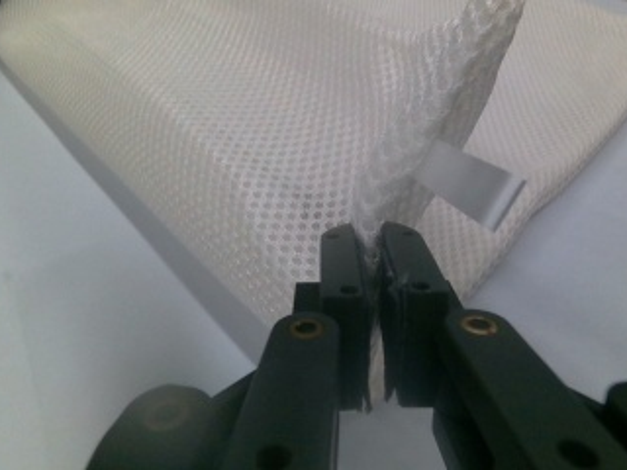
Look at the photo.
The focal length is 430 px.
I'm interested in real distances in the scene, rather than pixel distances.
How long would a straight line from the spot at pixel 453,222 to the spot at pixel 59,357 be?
Around 15.5 cm.
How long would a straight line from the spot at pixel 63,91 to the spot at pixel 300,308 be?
Around 23.5 cm.
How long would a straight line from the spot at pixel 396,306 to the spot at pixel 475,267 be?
Around 9.5 cm.
